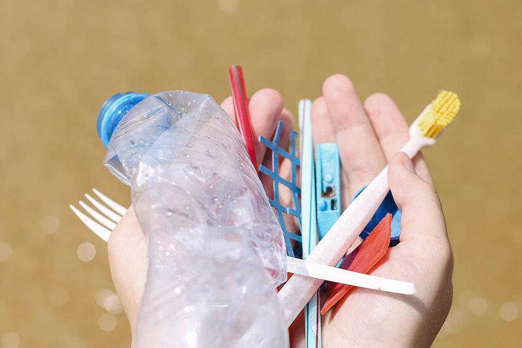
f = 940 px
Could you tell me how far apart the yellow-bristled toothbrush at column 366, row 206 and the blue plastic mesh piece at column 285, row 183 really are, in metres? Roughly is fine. 0.04 m.
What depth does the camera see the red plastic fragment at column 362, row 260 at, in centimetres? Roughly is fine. 41 cm.
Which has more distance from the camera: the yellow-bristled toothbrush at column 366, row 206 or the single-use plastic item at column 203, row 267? The yellow-bristled toothbrush.
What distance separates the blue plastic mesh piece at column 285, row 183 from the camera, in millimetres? 451 mm.
